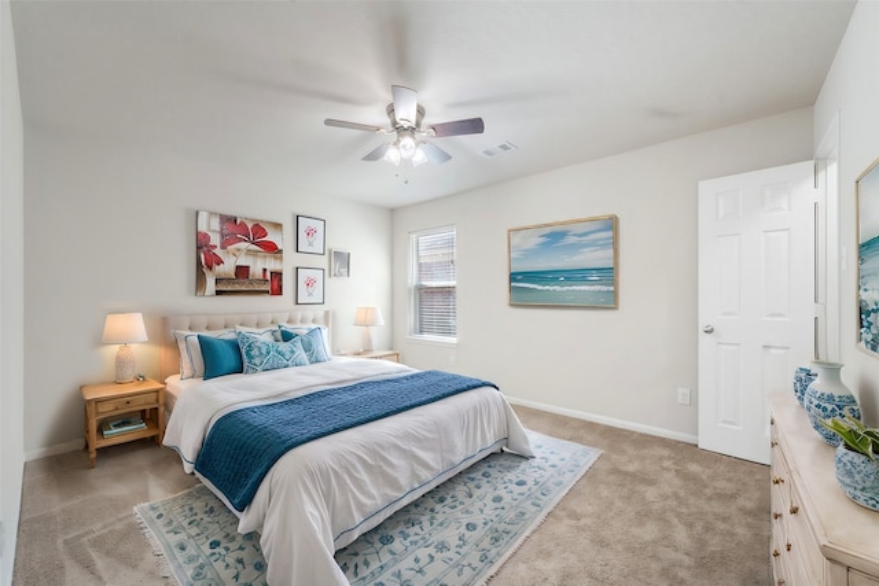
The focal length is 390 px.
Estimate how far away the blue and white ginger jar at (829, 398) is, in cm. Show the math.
Opposite edges: (815, 360), (836, 446)
Physical size ≈ 33.5 cm
Size in pixels = √((836 − 815)² + (446 − 360)²) = 89 px
Distance = focal length × physical size / size in pixels = 390 × 33.5 / 89 = 146.8 cm
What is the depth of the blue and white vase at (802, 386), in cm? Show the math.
Opposite edges: (812, 369), (797, 401)
Physical size ≈ 16.9 cm
Size in pixels = √((812 − 797)² + (401 − 369)²) = 35 px
Distance = focal length × physical size / size in pixels = 390 × 16.9 / 35 = 188.3 cm
